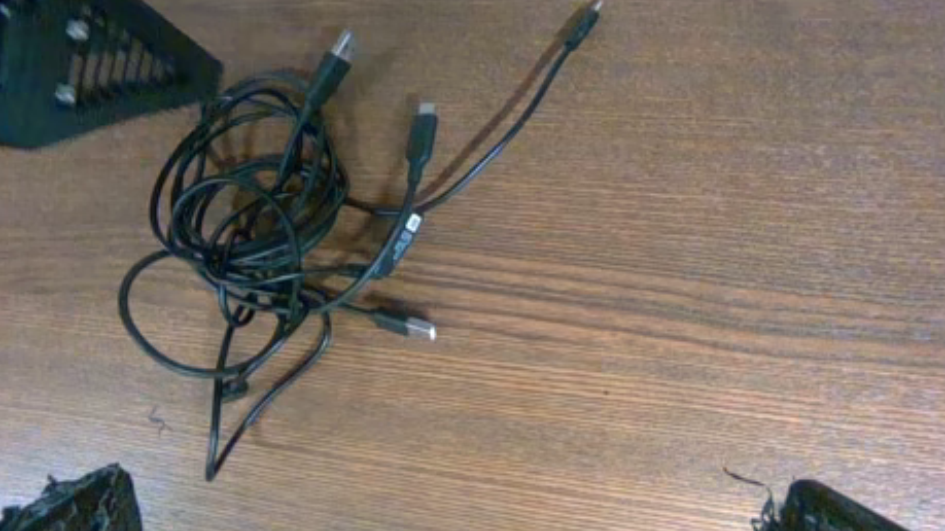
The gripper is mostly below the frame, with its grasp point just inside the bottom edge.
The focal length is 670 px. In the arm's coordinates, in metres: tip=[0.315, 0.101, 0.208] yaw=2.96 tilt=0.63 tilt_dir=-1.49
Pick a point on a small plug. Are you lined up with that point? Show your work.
Small plug: pixel (589, 17)
Spot straight below the gripper: (554, 424)
Error right in the picture ≈ 0.021 m
Error up in the picture ≈ 0.196 m
Picture right, in the arm's axes = (cos(yaw), sin(yaw)) = (cos(2.96), sin(2.96)) = (-0.984, 0.181)
Picture up, in the arm's axes = (-sin(yaw), cos(yaw)) = (-0.181, -0.984)
Move = error right × picture right + error up × picture up = 0.021 × (-0.984, 0.181) + 0.196 × (-0.181, -0.984) = (-0.056, -0.189) m
Goal = tip + move = (0.315, 0.101) + (-0.056, -0.189) = (0.259, -0.088) m
Length of the move = √((-0.056)² + (-0.189)²) = 0.197 m
Lined up (within 0.02 m)? 0.197 ≥ 0.02, so no
